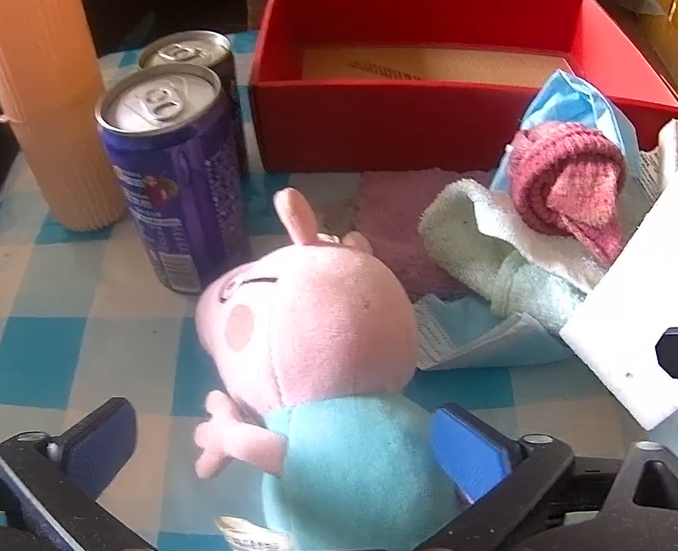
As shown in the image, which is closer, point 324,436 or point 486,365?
point 324,436

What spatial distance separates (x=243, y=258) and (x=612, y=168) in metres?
0.180

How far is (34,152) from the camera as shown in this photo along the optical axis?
0.748ft

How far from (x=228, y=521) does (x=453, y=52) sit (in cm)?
39.3

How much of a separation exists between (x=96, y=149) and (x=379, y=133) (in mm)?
159

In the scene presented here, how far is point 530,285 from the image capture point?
200 millimetres

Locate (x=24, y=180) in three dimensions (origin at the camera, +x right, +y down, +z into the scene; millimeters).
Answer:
(-225, -71, 318)

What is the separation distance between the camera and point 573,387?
9.10 inches

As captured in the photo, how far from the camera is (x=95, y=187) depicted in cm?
25.9

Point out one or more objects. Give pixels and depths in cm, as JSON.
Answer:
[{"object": "pale green towel", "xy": [503, 260], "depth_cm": 21.1}, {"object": "purple can", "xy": [176, 177], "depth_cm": 19.1}, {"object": "upright ribbed peach container", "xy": [41, 81], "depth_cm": 20.0}, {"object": "pig plush toy", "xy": [324, 356], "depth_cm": 15.8}, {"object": "blue checked tablecloth", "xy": [41, 349], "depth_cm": 23.6}]

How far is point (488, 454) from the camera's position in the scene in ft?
0.339

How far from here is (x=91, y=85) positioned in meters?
0.226

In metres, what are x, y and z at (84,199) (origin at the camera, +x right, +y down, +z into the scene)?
(-0.141, -0.043, 0.260)

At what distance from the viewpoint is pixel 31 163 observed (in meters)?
0.235

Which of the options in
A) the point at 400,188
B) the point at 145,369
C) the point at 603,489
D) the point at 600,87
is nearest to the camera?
the point at 603,489

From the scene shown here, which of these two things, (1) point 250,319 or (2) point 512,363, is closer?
(1) point 250,319

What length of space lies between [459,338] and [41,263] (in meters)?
0.238

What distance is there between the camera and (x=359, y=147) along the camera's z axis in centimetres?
30.1
